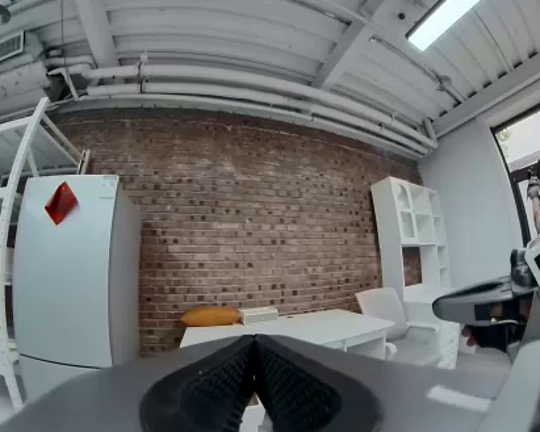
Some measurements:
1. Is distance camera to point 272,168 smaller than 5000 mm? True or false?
True
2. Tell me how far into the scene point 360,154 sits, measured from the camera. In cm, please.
Around 236.1 cm.
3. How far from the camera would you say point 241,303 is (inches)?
The depth is 54.0 in.
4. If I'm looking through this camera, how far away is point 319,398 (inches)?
Depth: 2.1 in.
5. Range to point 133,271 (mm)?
The depth is 1026 mm.
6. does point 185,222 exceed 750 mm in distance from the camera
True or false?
True
